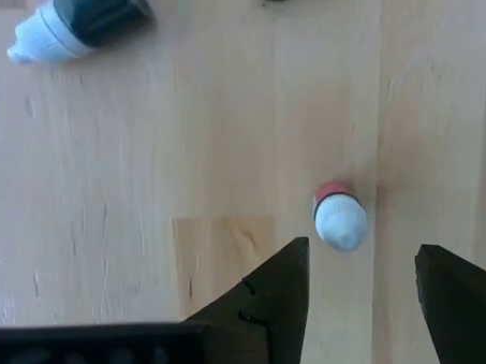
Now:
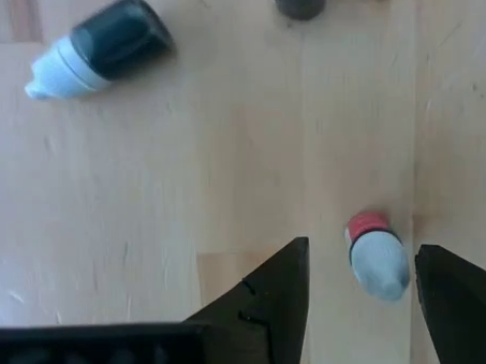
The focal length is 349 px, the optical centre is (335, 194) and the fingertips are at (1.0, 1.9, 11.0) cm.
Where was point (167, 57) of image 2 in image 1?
[147, 28]
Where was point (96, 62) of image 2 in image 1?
[78, 29]
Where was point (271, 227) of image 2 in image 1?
[244, 193]
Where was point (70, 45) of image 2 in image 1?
[53, 10]
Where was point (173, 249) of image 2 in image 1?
[150, 215]
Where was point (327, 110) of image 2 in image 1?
[298, 85]
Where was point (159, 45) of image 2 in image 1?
[139, 16]
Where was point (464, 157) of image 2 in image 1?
[423, 134]
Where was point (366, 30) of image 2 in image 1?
[336, 13]
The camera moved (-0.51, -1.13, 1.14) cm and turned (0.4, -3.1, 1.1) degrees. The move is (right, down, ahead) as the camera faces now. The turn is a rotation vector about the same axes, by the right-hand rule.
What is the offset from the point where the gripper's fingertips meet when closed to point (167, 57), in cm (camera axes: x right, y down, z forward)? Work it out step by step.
Same point in image 1: (147, 28)
Lens distortion: small
With the camera's turn undone = (147, 28) rotated by (-0.4, 3.1, -1.1) degrees = (168, 39)
Disparity in y = 39 - 57 = -18 px
Pixels from centre = 39 - 194 = -155 px
Depth = (focal length * move down - pixels from centre * move ahead) / disparity = (349 * (-1.13) - (-155) * 1.14) / (-18) = (-394.37 - (-176.7)) / (-18) = -217.67 / (-18) = 12.1 cm
Right of the camera = (x - centre x) * depth / focal length = (167 - 335) * 12.1 / 349 = -5.8 cm
Down from the camera = (y - centre y) * depth / focal length = (57 - 194) * 12.1 / 349 = -4.7 cm
Offset = (right, down, depth) - fingertips = (-5.8, -4.7, 12.1) - (1.0, 1.9, 11.0) = (-6.8, -6.6, 1.1) cm
If I closed now, would that point be between the fingertips? no
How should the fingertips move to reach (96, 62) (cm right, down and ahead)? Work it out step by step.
Same point in image 1: (78, 29)
Lens distortion: small, but the shift is too small to rely on once the turn is undone
Depth ~ 10.8 cm
Right of the camera = (x - centre x) * depth / focal length = (96 - 335) * 10.8 / 349 = -7.4 cm
Down from the camera = (y - centre y) * depth / focal length = (62 - 194) * 10.8 / 349 = -4.1 cm
Offset = (right, down, depth) - fingertips = (-7.4, -4.1, 10.8) - (1.0, 1.9, 11.0) = (-8.4, -6.0, -0.2) cm
If I closed now, would that point be between the fingertips? no
